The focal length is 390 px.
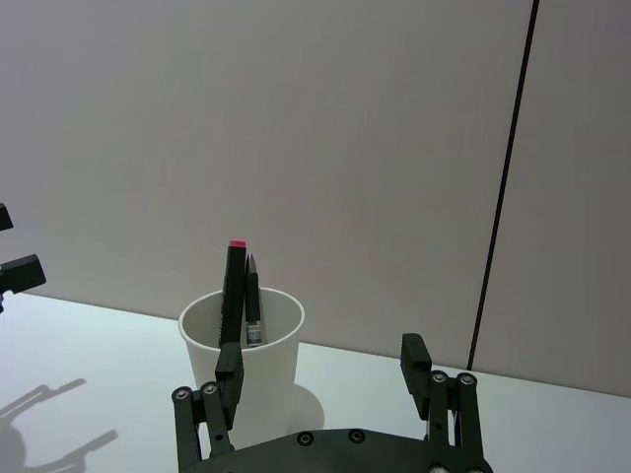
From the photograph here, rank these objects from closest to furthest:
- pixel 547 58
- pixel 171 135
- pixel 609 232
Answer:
pixel 547 58 < pixel 609 232 < pixel 171 135

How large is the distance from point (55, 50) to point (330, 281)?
1.234 feet

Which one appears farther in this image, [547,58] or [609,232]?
[609,232]

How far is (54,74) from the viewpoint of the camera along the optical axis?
41.2 centimetres

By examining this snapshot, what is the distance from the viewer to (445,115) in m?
0.327

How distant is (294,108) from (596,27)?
0.784ft

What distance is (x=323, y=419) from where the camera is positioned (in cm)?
33.8

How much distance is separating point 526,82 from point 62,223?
1.720 ft

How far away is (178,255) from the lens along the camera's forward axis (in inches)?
17.81

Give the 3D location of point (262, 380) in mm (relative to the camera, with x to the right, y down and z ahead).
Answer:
(-34, 97, 259)

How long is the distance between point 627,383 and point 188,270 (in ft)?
1.509

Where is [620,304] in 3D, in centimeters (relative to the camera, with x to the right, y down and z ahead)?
(27.0, 6.0, 33.7)

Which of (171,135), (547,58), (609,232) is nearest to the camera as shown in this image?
(547,58)

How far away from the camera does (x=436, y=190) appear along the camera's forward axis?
1.149 ft

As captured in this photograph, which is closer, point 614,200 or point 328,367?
point 614,200

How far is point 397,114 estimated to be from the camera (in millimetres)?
337

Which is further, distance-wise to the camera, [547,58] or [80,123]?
[80,123]

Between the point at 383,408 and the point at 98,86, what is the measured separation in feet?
1.411

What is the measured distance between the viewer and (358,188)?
369mm

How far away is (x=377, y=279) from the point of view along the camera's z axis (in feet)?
1.300

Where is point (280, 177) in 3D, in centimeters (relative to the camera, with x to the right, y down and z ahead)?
(-3.2, -5.8, 38.6)

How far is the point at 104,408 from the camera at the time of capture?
13.72 inches

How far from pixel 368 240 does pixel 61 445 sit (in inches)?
12.42
